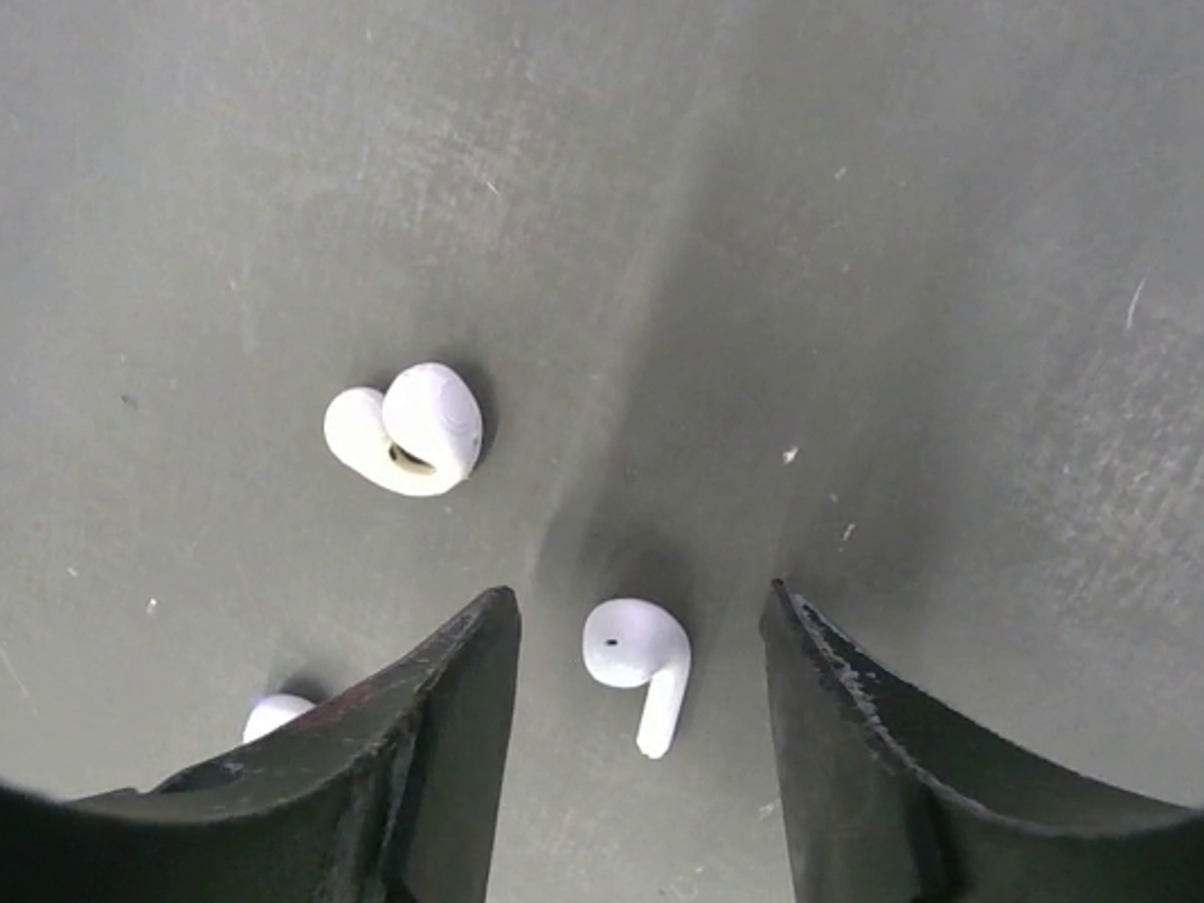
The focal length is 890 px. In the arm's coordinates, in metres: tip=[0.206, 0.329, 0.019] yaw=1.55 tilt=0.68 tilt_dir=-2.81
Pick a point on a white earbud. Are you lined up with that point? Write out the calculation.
White earbud: pixel (633, 642)
Where the gripper would land, going straight down: (647, 602)
Offset right in the image ≈ -0.001 m
Offset up in the image ≈ -0.006 m
Image right, in the arm's axes = (cos(yaw), sin(yaw)) = (cos(1.55), sin(1.55)) = (0.021, 1.000)
Image up, in the arm's axes = (-sin(yaw), cos(yaw)) = (-1.000, 0.021)
Move = offset right * image right + offset up * image up = -0.001 * (0.021, 1.000) + (-0.006) * (-1.000, 0.021) = (0.006, -0.001) m
Goal = tip + move = (0.206, 0.329) + (0.006, -0.001) = (0.212, 0.328) m
Length of the move = sqrt(0.006^2 + (-0.001)^2) = 0.006 m
Lined up (within 0.02 m)? 0.006 < 0.02, so yes
